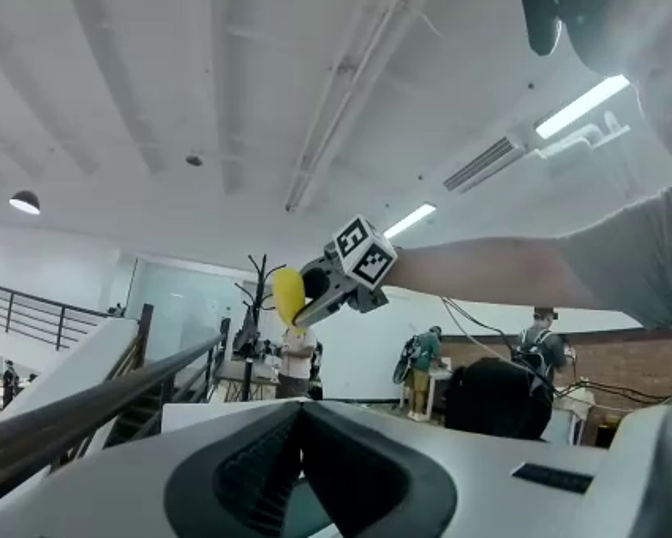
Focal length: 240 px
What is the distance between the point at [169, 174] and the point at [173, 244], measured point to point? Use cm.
about 132.7 cm
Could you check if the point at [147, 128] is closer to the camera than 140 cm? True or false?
false
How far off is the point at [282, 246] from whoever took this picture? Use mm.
about 4401 mm
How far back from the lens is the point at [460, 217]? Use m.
about 3.945 m
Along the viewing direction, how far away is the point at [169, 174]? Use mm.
about 3630 mm
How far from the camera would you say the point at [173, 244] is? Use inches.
about 147.6 in
